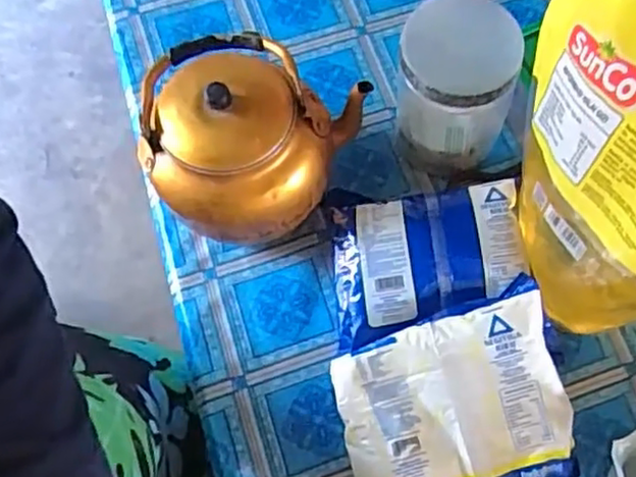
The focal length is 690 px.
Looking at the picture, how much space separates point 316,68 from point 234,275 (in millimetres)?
208

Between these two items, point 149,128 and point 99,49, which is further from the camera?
point 99,49

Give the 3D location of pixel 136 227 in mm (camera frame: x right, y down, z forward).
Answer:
(-340, -20, 1343)

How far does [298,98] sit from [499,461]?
296 mm

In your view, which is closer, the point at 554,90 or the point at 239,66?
the point at 554,90

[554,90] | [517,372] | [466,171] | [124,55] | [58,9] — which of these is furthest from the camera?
[58,9]

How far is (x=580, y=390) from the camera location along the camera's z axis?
52.0 cm

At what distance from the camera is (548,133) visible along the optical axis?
1.431 ft

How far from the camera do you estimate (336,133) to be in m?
0.54

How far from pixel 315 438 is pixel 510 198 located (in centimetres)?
23.9

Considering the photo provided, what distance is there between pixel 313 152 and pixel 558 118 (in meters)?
0.18

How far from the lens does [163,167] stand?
517 mm

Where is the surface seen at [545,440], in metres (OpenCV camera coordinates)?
(0.159, 0.142, 0.464)

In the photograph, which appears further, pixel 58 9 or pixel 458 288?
pixel 58 9

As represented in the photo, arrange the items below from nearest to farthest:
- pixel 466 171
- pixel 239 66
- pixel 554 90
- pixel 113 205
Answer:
1. pixel 554 90
2. pixel 239 66
3. pixel 466 171
4. pixel 113 205

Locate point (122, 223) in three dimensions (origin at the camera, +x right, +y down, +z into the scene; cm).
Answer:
(-36.6, -2.8, 134.8)

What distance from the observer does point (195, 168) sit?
503 millimetres

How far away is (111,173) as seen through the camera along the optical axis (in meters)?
1.37

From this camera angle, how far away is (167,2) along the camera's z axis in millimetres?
679

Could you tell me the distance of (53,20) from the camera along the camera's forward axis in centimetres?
152.1

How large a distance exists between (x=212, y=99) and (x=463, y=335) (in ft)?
0.80

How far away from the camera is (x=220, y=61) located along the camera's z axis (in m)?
0.52

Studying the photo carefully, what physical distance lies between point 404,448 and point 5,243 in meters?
0.29
